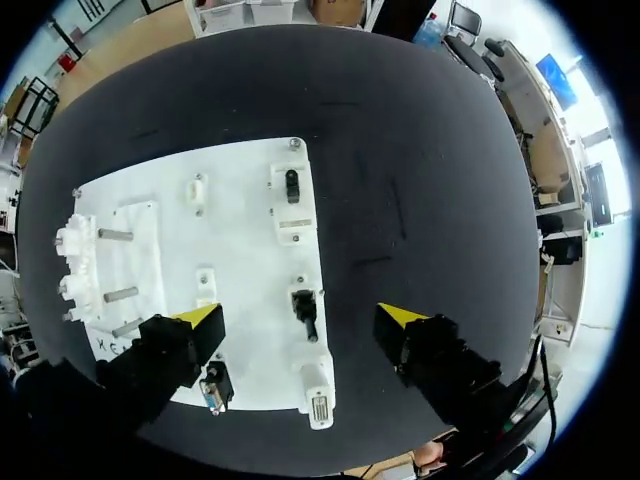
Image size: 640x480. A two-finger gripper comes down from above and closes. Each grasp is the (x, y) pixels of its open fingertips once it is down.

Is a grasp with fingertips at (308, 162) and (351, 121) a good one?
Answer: No

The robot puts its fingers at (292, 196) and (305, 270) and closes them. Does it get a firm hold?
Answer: No

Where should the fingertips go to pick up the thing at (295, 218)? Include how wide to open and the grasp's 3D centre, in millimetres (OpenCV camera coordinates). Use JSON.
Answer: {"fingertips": [[254, 180], [329, 212]], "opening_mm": 58, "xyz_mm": [-11, -26, 145]}

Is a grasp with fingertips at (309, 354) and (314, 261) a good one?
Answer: No

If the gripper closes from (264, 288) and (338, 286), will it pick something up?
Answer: Yes

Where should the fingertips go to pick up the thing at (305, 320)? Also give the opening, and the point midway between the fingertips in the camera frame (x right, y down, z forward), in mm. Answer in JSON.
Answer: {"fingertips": [[278, 313], [327, 309]], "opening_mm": 38, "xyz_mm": [-4, 60, 155]}

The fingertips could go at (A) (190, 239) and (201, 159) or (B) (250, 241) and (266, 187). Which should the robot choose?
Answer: A

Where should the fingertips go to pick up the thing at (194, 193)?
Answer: [[180, 198], [217, 197]]

